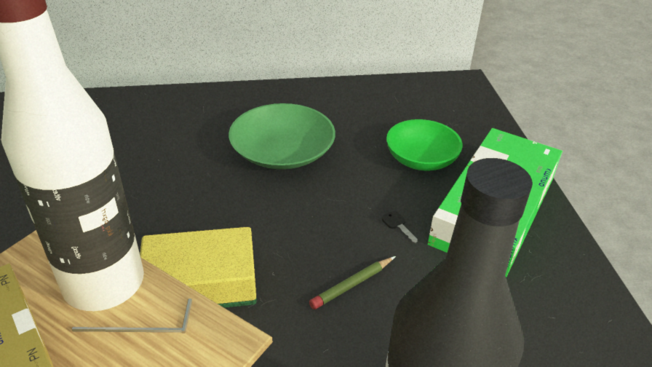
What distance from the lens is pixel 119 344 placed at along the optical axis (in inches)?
16.21

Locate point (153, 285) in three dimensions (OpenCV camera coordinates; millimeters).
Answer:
(-129, 77, 452)

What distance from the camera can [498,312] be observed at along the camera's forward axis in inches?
12.41

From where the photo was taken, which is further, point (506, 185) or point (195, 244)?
point (195, 244)

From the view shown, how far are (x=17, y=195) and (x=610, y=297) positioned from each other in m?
0.669

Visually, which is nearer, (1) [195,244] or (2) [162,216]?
(1) [195,244]

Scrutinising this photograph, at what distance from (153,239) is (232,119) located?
0.930 feet

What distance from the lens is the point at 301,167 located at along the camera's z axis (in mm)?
764

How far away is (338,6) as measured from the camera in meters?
0.941

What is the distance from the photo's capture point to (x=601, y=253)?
0.662 meters

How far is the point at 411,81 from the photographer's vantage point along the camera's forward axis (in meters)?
0.933

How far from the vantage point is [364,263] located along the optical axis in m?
0.641

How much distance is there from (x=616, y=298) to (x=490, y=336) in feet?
1.199

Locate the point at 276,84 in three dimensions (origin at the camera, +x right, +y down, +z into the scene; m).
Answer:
(-0.076, -0.150, 0.915)

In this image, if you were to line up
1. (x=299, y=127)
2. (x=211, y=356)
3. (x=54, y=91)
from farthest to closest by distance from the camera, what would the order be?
1. (x=299, y=127)
2. (x=211, y=356)
3. (x=54, y=91)

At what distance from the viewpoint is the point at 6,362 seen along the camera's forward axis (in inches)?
13.78

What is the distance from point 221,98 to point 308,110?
0.488ft
